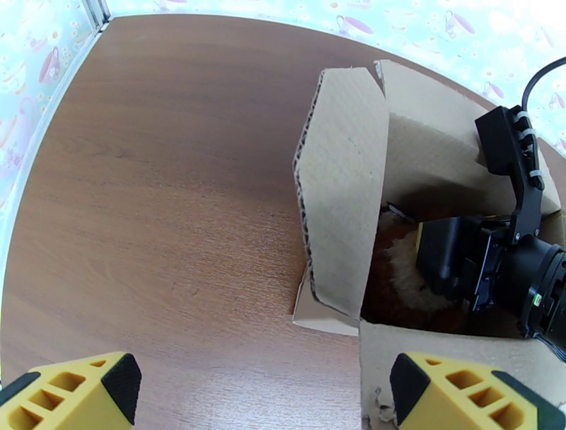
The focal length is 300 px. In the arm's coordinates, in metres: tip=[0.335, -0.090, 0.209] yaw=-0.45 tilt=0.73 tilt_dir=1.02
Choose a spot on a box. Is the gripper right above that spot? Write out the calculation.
Box: at (356, 136)
Where the gripper would land: (250, 320)
Error right in the picture ≈ 0.042 m
Error up in the picture ≈ 0.097 m
Picture right, in the arm's axes = (cos(yaw), sin(yaw)) = (cos(-0.45), sin(-0.45)) = (0.900, -0.435)
Picture up, in the arm's axes = (-sin(yaw), cos(yaw)) = (0.435, 0.900)
Move = error right × picture right + error up × picture up = 0.042 × (0.900, -0.435) + 0.097 × (0.435, 0.900) = (0.080, 0.069) m
Goal = tip + move = (0.335, -0.090) + (0.080, 0.069) = (0.415, -0.021) m
Length of the move = √(0.080² + 0.069²) = 0.106 m
Lined up (within 0.02 m)? 0.106 ≥ 0.02, so no
